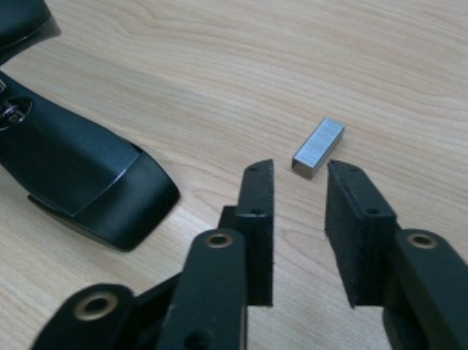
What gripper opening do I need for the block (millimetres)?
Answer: 14
